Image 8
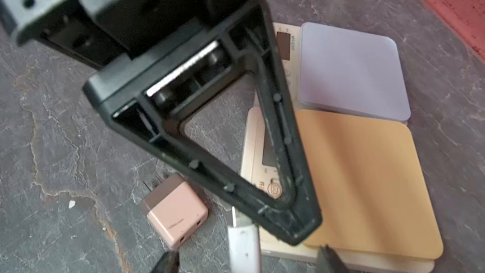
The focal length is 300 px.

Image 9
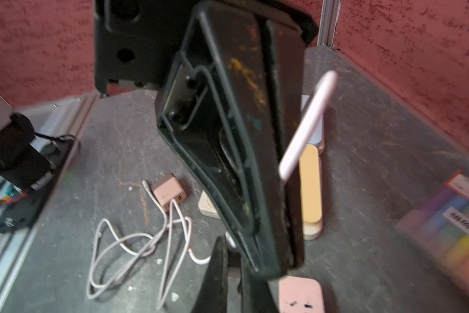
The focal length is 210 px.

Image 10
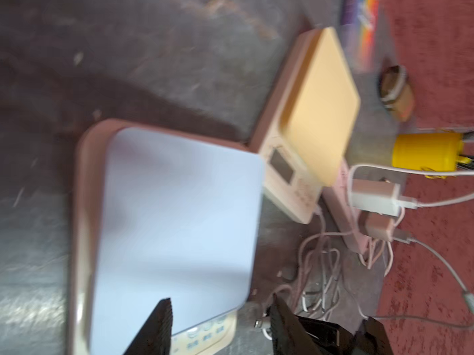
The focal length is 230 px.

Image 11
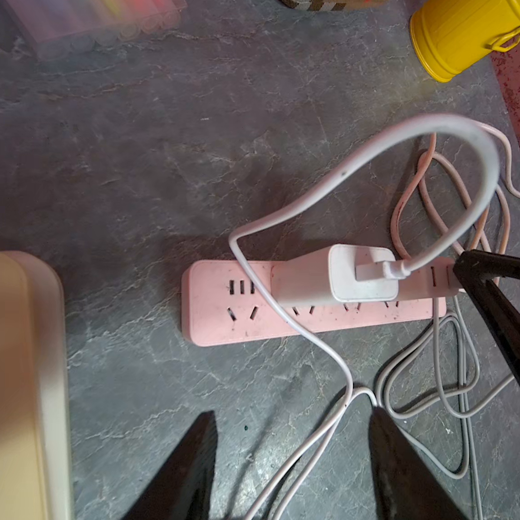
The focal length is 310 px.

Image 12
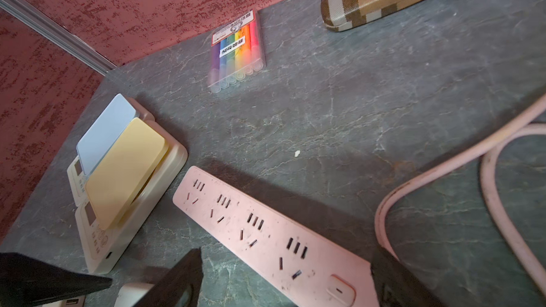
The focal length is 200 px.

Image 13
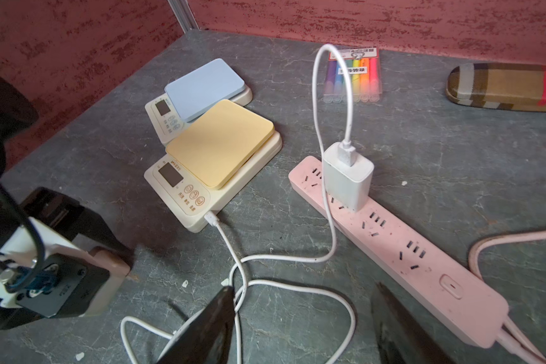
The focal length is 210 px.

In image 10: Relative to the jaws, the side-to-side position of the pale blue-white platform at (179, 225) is 3 centimeters left.
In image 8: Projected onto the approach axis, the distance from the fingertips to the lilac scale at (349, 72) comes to 27 centimeters.
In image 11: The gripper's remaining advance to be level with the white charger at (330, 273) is 6 centimeters.
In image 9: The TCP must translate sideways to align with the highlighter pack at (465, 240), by 28 centimeters right.
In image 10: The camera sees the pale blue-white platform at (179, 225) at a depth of 15 centimeters.
